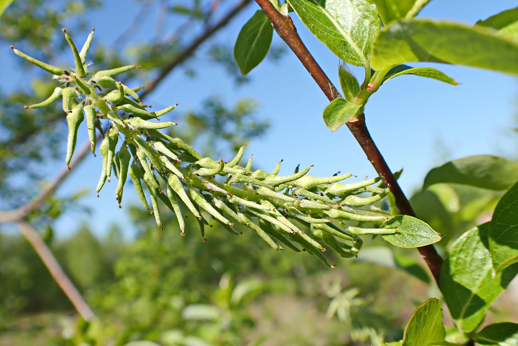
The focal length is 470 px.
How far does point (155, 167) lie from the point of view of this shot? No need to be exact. Estimated at 7 centimetres.
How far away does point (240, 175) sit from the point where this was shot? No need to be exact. That's 6 centimetres.
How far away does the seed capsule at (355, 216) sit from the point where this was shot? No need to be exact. The seed capsule at (355, 216) sits about 6 centimetres away.
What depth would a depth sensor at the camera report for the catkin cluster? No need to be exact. 7 centimetres or so.
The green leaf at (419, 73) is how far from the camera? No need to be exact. 6 centimetres from the camera.
